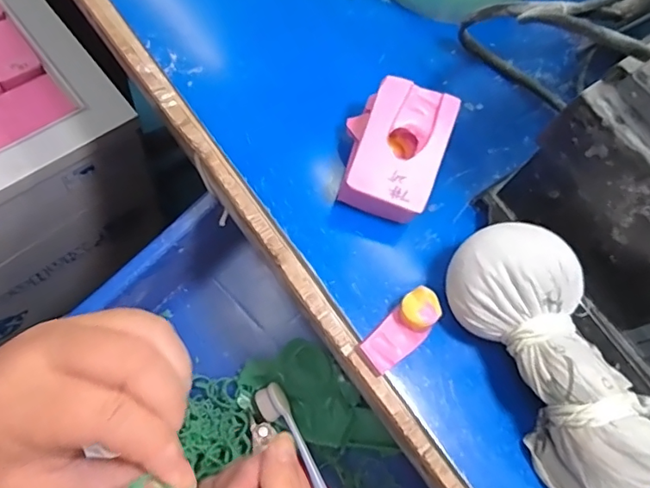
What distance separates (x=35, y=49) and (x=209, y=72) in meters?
0.30

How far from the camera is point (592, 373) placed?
0.789ft

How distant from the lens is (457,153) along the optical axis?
1.105ft

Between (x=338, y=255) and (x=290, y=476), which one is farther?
(x=338, y=255)

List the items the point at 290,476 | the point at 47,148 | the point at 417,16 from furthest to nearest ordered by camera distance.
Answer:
the point at 47,148 > the point at 417,16 > the point at 290,476

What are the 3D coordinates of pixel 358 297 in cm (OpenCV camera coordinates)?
(1.8, 2.9, 29.1)

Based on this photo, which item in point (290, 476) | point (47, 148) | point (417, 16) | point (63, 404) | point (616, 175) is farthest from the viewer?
point (47, 148)

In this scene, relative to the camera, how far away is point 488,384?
0.28m

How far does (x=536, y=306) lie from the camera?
0.26 metres

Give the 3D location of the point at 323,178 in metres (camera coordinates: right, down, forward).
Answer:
(-0.001, -0.040, 0.313)

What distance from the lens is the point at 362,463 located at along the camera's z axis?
1.261 ft

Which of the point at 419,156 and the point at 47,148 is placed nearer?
the point at 419,156

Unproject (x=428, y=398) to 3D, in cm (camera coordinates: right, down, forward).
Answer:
(5.2, 7.9, 27.8)

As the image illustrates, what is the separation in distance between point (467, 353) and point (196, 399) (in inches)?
8.52

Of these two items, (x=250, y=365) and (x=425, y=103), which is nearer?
(x=425, y=103)

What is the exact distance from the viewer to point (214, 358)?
0.41 meters

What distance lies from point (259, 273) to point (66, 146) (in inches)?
8.51

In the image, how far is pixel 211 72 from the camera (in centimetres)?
33.4

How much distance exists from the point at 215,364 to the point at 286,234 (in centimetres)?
16.4

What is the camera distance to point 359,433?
384 mm

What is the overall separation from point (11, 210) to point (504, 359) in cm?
43.7

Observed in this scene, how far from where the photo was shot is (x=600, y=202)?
251mm

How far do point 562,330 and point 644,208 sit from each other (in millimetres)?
66
